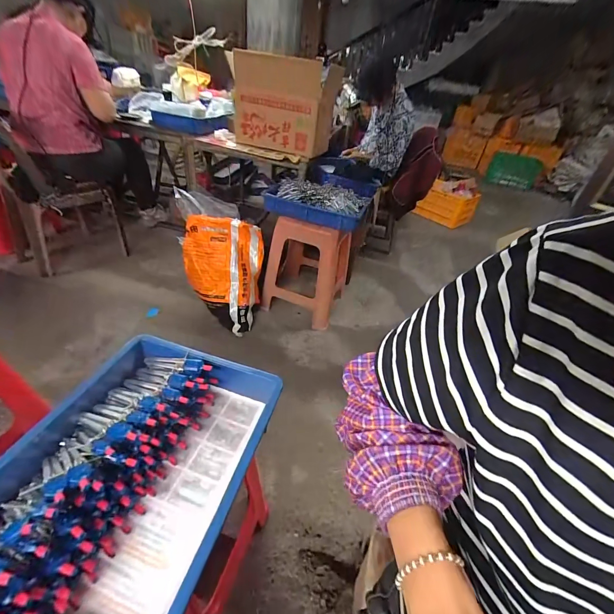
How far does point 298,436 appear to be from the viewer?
3.413ft

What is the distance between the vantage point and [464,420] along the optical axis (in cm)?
22.6

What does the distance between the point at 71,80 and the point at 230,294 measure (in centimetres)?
99.2

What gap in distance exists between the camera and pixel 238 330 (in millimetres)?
1365

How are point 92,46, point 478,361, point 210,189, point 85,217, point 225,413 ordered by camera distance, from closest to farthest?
1. point 478,361
2. point 225,413
3. point 92,46
4. point 85,217
5. point 210,189

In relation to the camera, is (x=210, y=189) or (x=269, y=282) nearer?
(x=269, y=282)

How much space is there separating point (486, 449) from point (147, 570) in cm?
41.8

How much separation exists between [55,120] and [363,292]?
4.776 feet

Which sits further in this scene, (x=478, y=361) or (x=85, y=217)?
(x=85, y=217)

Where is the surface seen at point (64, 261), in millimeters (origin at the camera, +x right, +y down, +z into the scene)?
(-1186, -224, 1537)

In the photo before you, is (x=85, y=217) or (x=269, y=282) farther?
(x=85, y=217)

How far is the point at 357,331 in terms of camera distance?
152.1 cm

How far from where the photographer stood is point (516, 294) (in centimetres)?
20.2

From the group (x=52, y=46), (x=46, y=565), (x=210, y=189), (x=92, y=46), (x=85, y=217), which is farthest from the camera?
(x=210, y=189)

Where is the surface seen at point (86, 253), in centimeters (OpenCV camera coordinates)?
(-113.2, -27.5, 161.1)

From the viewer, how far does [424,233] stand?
2.299m

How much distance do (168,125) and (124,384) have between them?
4.217ft

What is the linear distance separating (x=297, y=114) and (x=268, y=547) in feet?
5.180

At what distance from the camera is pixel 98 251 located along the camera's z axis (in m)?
1.636

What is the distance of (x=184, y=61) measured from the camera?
1.681m

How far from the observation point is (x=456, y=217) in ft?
8.105

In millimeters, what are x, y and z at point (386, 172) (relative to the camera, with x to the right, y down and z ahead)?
(428, -726, 1702)
